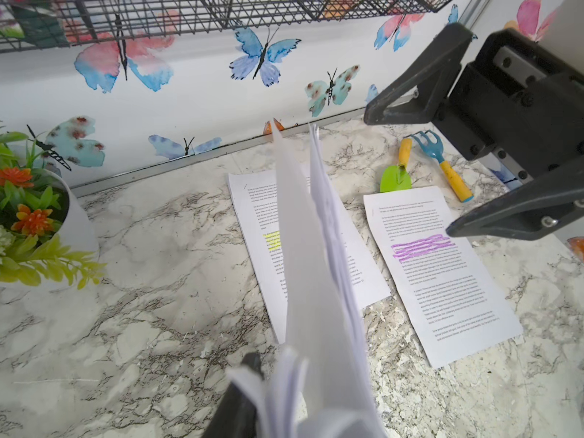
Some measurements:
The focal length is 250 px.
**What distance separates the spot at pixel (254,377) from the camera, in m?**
around 0.077 m

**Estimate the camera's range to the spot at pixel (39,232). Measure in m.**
around 0.250 m

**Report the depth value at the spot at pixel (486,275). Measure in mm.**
around 487 mm

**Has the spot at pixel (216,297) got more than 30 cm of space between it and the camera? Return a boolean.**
true

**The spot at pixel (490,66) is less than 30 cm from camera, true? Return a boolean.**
true

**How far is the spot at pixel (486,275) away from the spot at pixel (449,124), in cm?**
around 42.6 cm

